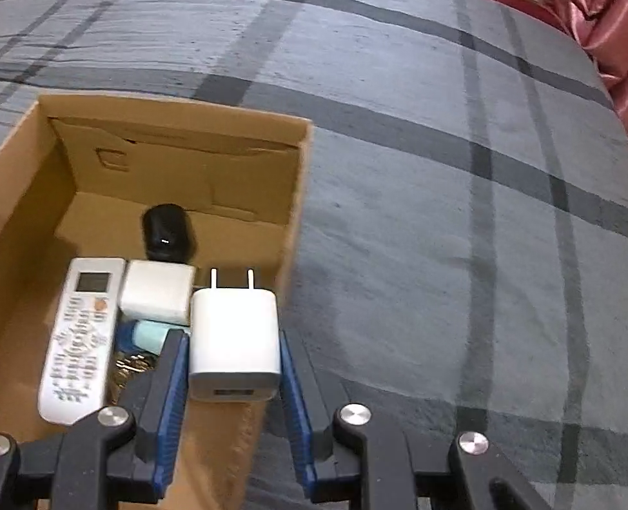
the surface at 155,311 depth from viewpoint (mm):
254
shallower of the surface at 359,118 and the surface at 441,341:
surface at 441,341
the surface at 340,373 distance from lens (mm):
280
closest between the surface at 471,385 and the surface at 260,107:
surface at 471,385
the surface at 376,298 depth estimate (mm):
315
distance between the surface at 359,118 and the surface at 260,107 (mm):
111
